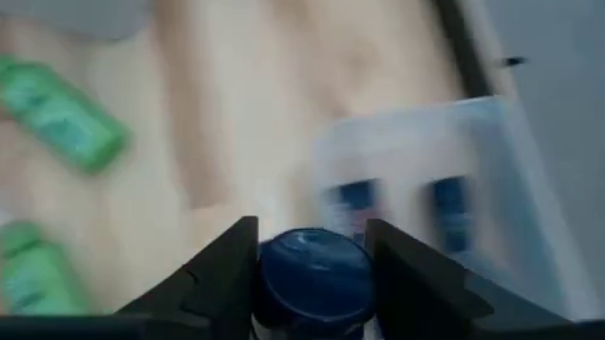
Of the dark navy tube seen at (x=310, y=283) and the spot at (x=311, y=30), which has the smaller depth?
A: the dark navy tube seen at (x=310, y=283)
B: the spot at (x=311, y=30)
A
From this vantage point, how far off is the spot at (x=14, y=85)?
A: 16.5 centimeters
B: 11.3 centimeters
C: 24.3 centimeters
C
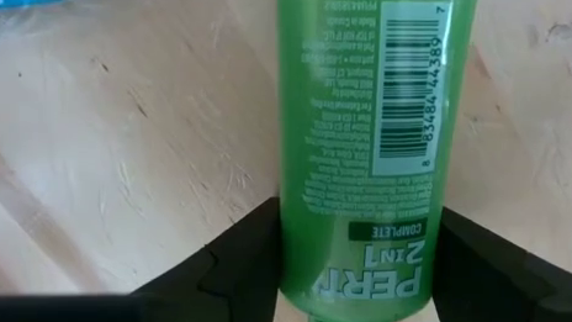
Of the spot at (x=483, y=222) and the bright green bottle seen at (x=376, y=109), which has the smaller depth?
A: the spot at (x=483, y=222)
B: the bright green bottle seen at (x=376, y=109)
B
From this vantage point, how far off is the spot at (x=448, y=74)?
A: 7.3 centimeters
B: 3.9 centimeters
A
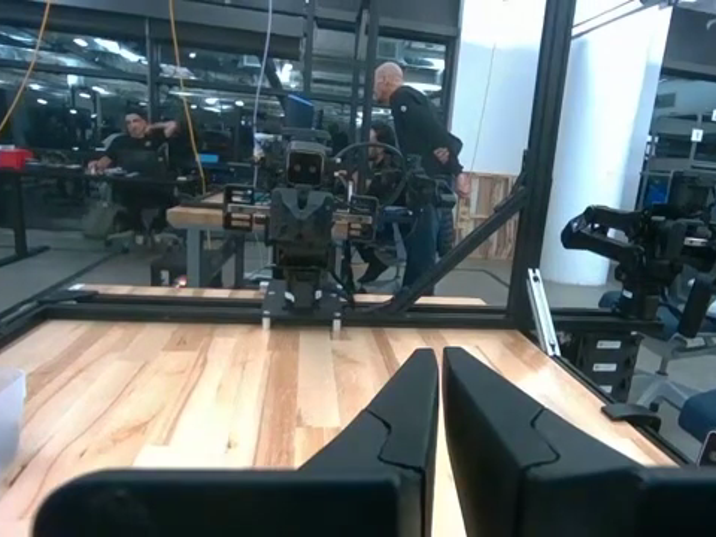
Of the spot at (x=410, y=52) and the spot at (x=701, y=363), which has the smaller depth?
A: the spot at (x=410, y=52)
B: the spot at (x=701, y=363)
B
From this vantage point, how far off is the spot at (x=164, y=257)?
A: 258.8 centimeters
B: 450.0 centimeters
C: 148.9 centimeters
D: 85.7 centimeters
A
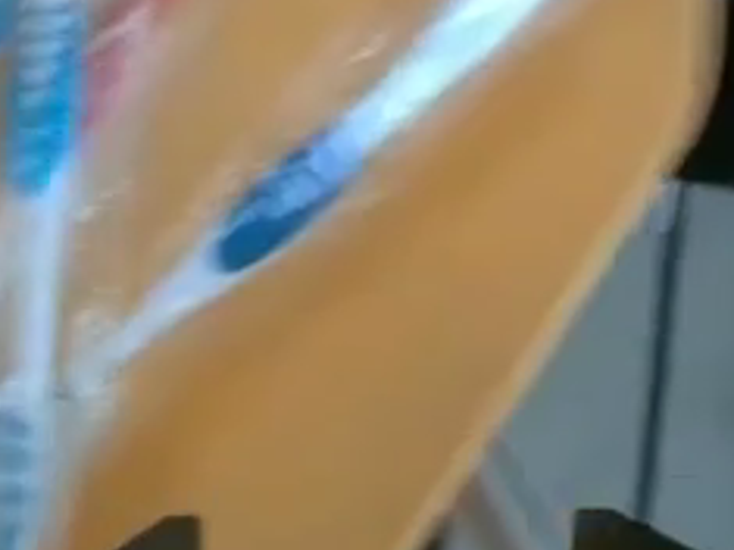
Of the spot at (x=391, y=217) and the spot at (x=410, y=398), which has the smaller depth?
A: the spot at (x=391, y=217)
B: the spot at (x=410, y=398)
B
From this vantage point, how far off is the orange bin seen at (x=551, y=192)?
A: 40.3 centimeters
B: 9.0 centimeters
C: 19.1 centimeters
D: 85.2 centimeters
C
